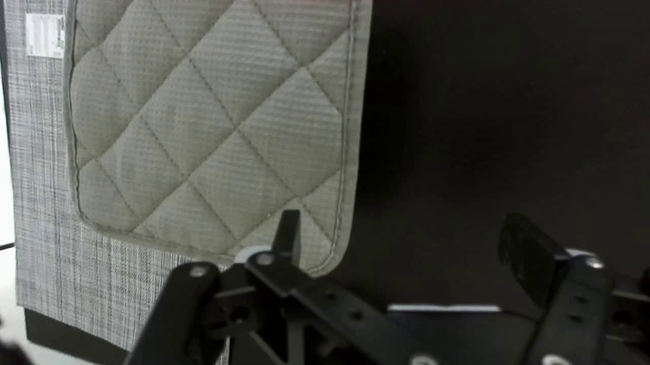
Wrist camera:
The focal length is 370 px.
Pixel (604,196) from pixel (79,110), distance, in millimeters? 365 millimetres.
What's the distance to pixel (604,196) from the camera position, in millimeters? 259 millimetres.
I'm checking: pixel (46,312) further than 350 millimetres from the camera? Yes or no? Yes.
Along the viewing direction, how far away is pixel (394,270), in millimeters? 320 millimetres.
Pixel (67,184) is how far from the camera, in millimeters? 440 millimetres.
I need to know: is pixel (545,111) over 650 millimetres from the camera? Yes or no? No.
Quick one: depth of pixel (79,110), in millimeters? 252 millimetres.
